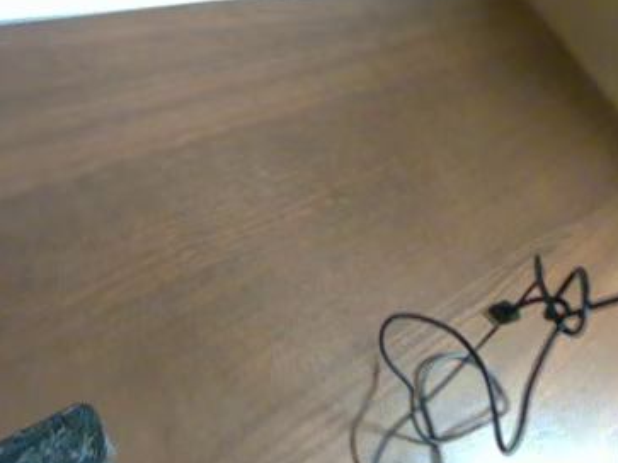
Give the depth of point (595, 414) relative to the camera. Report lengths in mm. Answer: approximately 530 mm
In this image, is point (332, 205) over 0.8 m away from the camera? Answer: no
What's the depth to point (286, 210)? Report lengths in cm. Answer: approximately 49.8 cm
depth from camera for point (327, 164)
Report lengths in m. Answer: approximately 0.545 m
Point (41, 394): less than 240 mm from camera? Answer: no
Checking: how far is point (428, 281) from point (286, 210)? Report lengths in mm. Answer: approximately 152 mm
